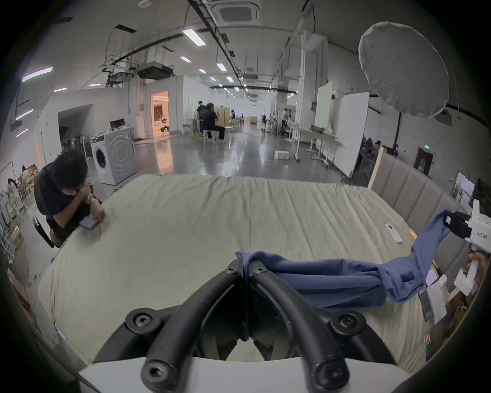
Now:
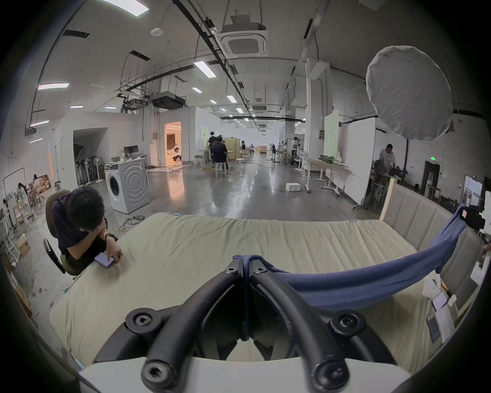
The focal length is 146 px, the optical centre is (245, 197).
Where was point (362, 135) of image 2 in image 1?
[354, 110]
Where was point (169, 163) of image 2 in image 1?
[156, 134]
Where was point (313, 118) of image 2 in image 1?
[305, 89]
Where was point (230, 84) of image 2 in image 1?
[220, 52]
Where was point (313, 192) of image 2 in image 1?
[302, 161]
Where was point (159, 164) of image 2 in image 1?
[147, 136]
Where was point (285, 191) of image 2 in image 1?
[274, 159]
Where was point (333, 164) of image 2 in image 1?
[324, 135]
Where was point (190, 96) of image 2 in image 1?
[178, 65]
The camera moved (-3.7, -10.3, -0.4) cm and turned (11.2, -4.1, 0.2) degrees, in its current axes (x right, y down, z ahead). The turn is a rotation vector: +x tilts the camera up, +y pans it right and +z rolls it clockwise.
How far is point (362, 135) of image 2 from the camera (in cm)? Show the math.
Match in image 1: (354, 110)
Lens distortion: too large to triangulate
Depth: about 216.2 cm
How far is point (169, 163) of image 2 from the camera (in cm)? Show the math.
Match in image 1: (156, 134)
Lens distortion: too large to triangulate
Depth: about 662.1 cm
